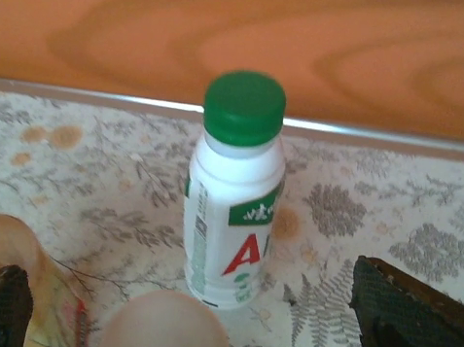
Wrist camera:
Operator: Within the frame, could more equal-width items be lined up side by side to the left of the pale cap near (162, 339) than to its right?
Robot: no
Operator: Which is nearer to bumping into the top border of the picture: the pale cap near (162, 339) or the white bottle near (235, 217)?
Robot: the white bottle
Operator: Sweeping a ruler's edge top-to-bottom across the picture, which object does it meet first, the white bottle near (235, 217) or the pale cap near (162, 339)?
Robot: the white bottle
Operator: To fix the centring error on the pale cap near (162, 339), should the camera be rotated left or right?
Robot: left
